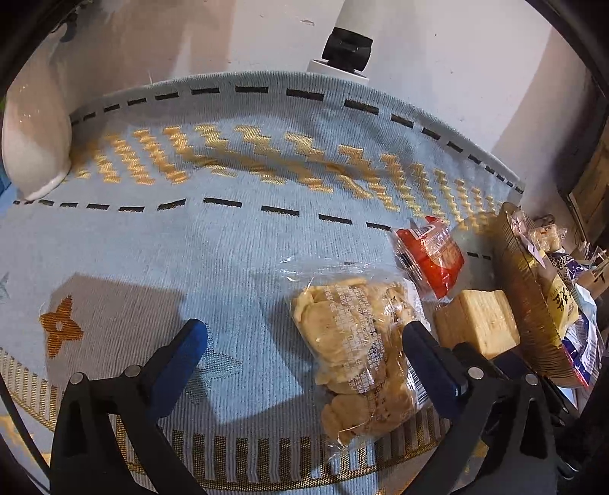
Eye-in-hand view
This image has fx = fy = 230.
[INFO] the surface at [442, 138] distance from viewpoint: 166 mm
[INFO] the surface at [426, 384] depth estimate: 74 mm
[INFO] point-to-point distance the surface at [197, 117]–the surface at [442, 138]: 212 mm
[INFO] viewer distance to the surface at [269, 270]: 131 mm
[INFO] straight-line distance the surface at [426, 384] to the surface at [368, 398]: 28 mm
[INFO] the surface at [197, 117] distance to camera: 151 mm
[INFO] greater camera distance (the surface at [368, 398], the surface at [294, 153]): The surface at [294, 153]
[INFO] the surface at [191, 425] depth from viewpoint: 79 mm
